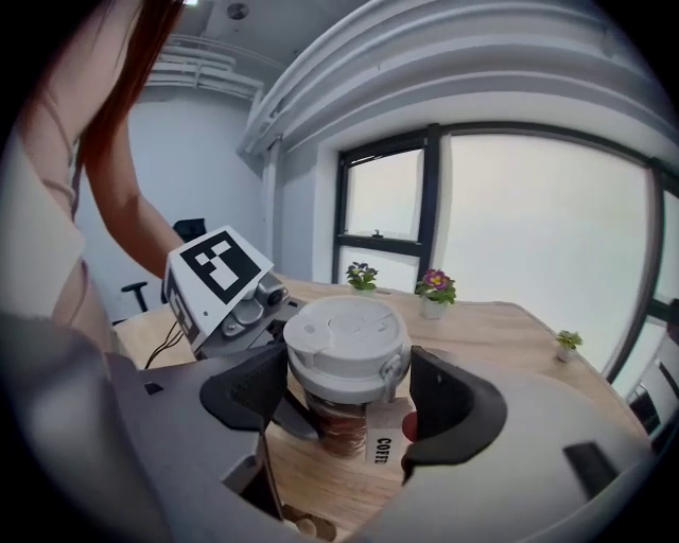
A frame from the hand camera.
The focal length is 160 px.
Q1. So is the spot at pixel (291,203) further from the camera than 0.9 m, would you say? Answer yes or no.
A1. yes

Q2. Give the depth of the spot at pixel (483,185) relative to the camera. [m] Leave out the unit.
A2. 0.77

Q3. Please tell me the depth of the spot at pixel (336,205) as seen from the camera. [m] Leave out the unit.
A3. 1.55

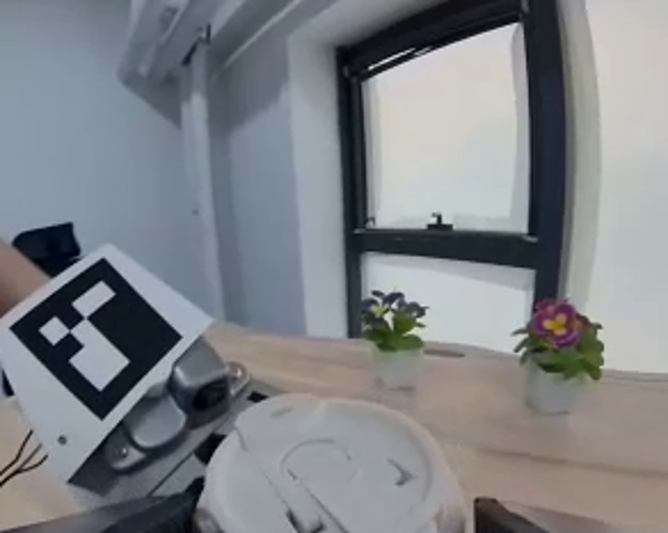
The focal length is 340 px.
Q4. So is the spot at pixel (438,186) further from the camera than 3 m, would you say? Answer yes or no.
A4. no

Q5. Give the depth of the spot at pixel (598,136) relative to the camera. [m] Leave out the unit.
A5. 0.88

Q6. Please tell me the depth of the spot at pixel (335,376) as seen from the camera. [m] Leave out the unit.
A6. 0.57

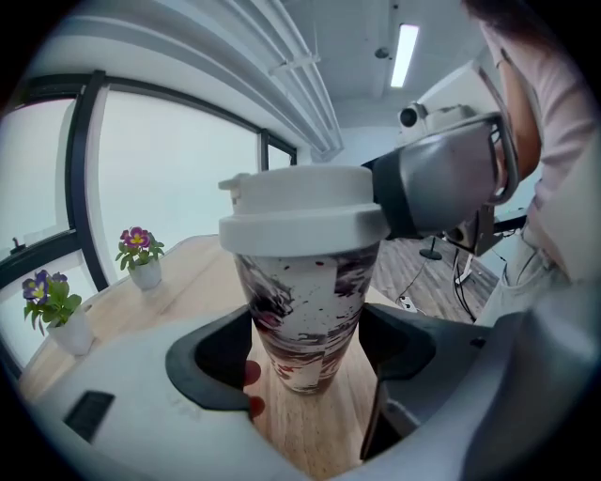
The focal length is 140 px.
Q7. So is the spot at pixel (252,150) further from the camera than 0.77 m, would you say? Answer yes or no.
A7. yes

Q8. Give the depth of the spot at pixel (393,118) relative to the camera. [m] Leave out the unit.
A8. 2.21

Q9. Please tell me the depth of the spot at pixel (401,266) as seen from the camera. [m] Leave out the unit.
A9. 1.75

